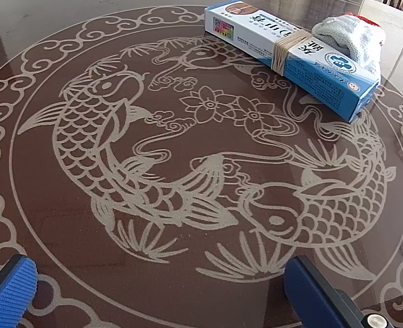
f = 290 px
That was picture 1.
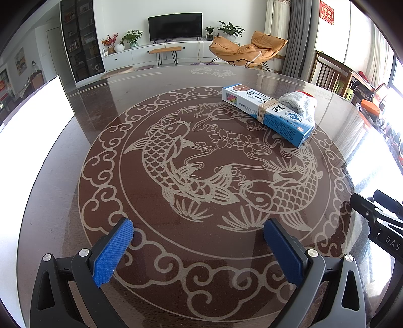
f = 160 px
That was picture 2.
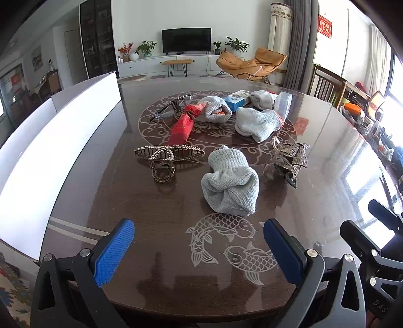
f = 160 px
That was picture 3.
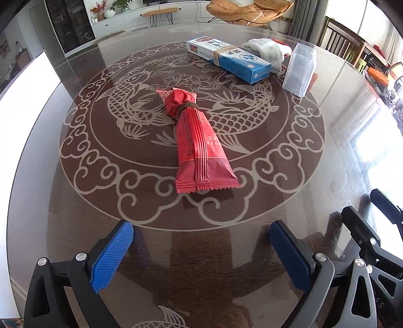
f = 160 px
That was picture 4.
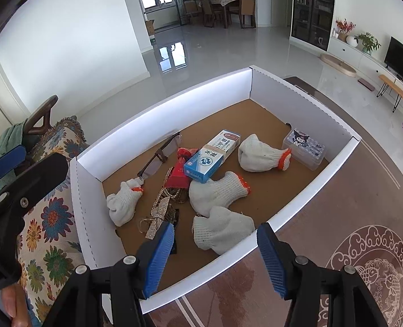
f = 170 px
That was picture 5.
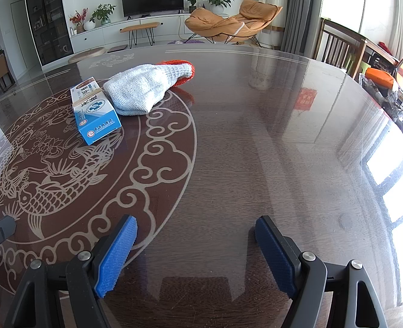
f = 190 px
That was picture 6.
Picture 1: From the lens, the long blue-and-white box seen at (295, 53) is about 186 millimeters away.
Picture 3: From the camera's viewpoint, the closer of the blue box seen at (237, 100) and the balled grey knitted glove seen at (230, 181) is the balled grey knitted glove.
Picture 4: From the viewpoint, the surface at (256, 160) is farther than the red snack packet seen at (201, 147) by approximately 30 millimeters.
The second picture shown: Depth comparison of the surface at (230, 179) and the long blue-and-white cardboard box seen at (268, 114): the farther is the long blue-and-white cardboard box seen at (268, 114).
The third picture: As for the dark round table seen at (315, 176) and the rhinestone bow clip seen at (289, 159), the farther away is the dark round table.
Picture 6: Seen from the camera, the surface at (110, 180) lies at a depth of 142 millimeters.
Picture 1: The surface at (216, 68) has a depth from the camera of 205 millimeters.
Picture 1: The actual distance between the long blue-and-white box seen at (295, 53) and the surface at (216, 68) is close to 58 millimeters.
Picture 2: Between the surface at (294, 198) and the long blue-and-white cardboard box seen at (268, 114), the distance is 110 millimeters.
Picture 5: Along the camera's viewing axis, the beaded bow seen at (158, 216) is 240 millimeters out.
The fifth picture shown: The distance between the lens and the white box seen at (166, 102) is 330 millimeters.
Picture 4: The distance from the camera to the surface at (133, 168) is 133 millimeters.
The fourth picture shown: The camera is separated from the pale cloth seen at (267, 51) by 177 millimeters.
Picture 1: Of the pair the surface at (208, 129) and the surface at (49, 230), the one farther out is the surface at (208, 129).
